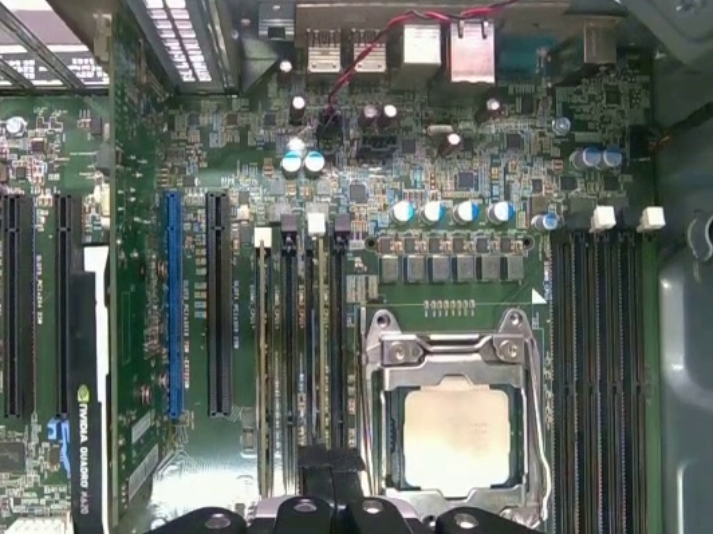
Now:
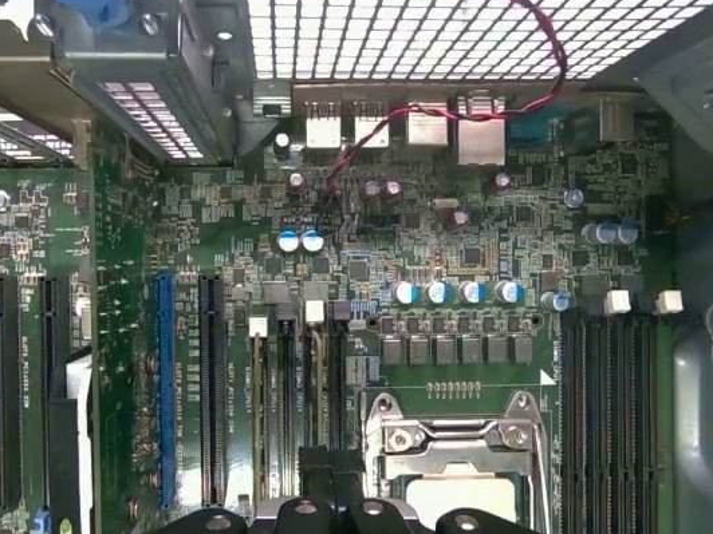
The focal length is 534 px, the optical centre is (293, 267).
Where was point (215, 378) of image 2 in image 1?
[221, 293]
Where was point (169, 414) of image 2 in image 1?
[176, 330]
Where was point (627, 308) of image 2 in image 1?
[613, 222]
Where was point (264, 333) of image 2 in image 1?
[269, 245]
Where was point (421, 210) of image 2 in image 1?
[416, 137]
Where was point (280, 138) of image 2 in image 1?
[283, 65]
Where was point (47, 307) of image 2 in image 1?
[62, 222]
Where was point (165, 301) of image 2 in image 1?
[174, 219]
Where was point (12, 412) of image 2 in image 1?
[26, 328]
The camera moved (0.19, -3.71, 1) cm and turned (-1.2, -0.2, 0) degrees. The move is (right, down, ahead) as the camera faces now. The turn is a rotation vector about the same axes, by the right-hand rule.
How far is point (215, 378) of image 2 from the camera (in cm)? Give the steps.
Same point in image 1: (221, 293)
Lens distortion: small
Without the rotation = (221, 293) rotated by (1.2, 0.2, 0) degrees = (223, 282)
Disparity in y = 282 - 378 = -96 px
Pixels from centre = 282 - 267 = 15 px
Depth = (focal length * move down - pixels from centre * move ahead) / disparity = (534 * (-3.71) - 15 * 1) / (-96) = (-1981.14 - 15) / (-96) = -1996.14 / (-96) = 20.8 cm
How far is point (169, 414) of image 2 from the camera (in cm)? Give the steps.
Same point in image 1: (176, 330)
Lens distortion: small
Without the rotation = (176, 330) rotated by (1.2, 0.2, 0) degrees = (178, 319)
Disparity in y = 319 - 414 = -95 px
Pixels from centre = 319 - 267 = 52 px
Depth = (focal length * move down - pixels from centre * move ahead) / disparity = (534 * (-3.71) - 52 * 1) / (-95) = (-1981.14 - 52) / (-95) = -2033.14 / (-95) = 21.4 cm
